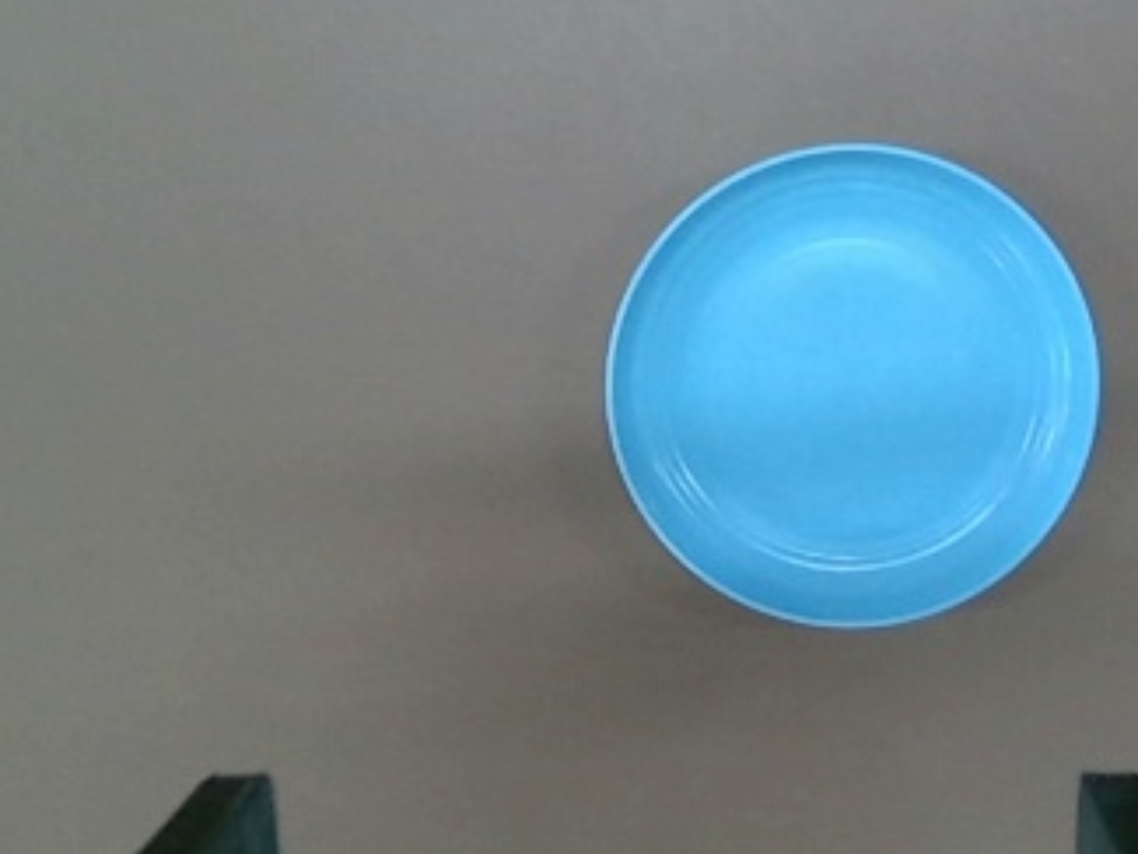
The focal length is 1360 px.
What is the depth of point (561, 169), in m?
0.555
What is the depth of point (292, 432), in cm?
56.8
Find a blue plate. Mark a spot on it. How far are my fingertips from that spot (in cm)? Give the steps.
Where the fingertips would meet: pixel (681, 804), depth ≈ 16.4 cm
Blue plate: pixel (852, 355), depth ≈ 55.8 cm
Forward = object depth - fingertip depth = 55.8 - 16.4 = 39.4 cm
Right of the fingertips ≈ 4.5 cm
Down from the fingertips ≈ -3.6 cm
Total distance = √(forward² + right² + down²) = √(39.4² + 4.5² + (-3.6)²) = 39.8 cm
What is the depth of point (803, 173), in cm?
53.6
